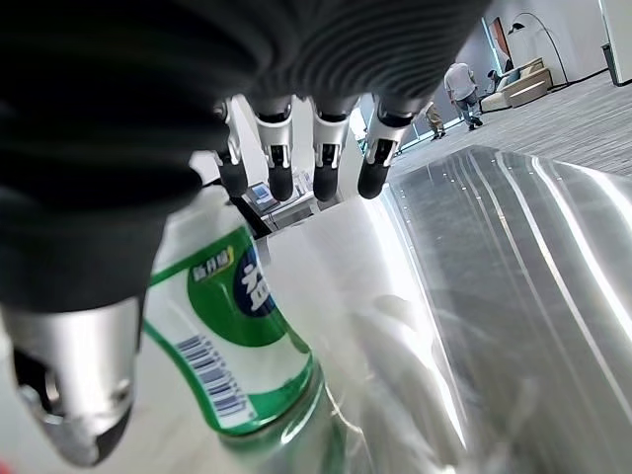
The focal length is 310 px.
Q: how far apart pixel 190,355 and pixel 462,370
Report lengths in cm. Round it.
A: 16cm
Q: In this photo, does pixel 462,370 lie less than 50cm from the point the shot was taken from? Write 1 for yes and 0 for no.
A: 1
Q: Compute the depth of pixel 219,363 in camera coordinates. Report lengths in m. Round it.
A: 0.12m
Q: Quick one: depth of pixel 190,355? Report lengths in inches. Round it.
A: 5in
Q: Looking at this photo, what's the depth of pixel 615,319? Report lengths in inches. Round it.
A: 7in
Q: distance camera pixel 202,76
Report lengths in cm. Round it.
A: 5cm
